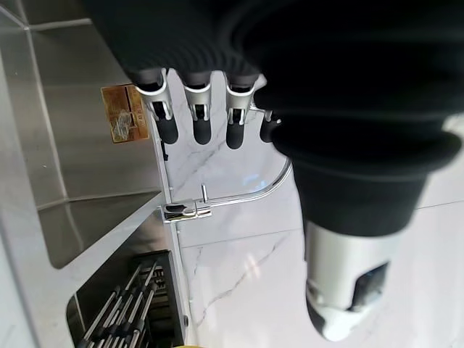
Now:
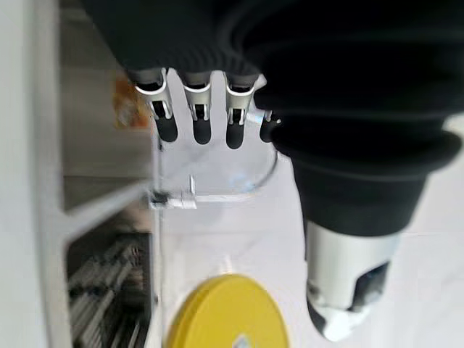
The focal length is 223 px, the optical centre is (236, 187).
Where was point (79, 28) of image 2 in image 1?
[58, 40]
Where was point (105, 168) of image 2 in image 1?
[110, 188]
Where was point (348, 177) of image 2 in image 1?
on the gripper
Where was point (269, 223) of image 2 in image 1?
[292, 219]
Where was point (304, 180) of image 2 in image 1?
on the gripper
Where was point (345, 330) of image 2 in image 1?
on the gripper
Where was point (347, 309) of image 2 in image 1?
on the gripper
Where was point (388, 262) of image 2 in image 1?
on the gripper
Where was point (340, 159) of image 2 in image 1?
on the gripper
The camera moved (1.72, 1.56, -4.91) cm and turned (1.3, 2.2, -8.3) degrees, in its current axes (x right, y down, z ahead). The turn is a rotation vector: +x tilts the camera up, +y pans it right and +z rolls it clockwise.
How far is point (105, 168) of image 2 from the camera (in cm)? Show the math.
Match in image 1: (110, 188)
Lens distortion: small
With the camera's turn undone = (110, 188) rotated by (-1.3, -2.2, 8.3) degrees = (99, 174)
Disparity in x = 99 − 105 = -6 px, too small to triangulate
Depth ≈ 49.7 cm
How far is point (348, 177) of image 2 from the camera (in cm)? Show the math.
Match in image 1: it moves with the camera, so can't triangulate
Depth ≈ 4.7 cm
